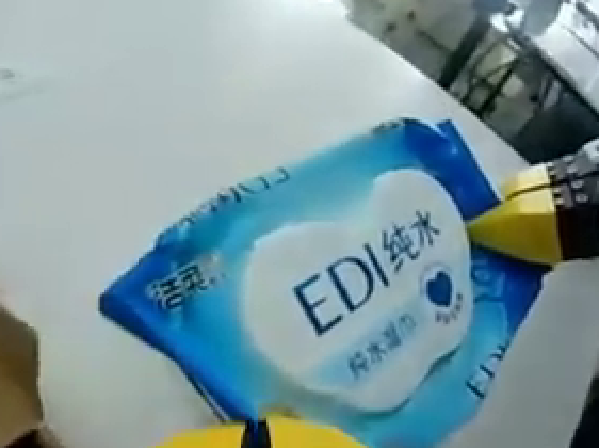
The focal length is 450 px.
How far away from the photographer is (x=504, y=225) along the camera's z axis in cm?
17.9

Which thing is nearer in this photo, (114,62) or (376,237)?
(376,237)

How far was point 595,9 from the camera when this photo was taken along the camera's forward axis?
47.97 inches

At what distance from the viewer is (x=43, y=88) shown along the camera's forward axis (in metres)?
0.354

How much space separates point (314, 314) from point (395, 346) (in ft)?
0.118

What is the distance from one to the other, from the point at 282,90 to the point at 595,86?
0.541 meters

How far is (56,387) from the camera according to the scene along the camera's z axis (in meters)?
0.222

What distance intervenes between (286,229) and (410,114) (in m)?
0.424

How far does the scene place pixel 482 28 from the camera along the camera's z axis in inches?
30.33

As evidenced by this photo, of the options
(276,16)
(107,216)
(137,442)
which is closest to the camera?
(137,442)

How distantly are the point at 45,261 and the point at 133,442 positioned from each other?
0.132 meters

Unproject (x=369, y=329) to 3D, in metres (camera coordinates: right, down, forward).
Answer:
(0.024, 0.035, 0.145)

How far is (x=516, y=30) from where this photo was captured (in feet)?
1.963

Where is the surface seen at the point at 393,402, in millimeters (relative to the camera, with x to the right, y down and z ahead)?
(32, 58, 138)

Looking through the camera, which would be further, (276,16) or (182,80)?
(276,16)

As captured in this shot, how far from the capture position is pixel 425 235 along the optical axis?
0.174 metres

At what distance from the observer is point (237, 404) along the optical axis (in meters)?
0.114
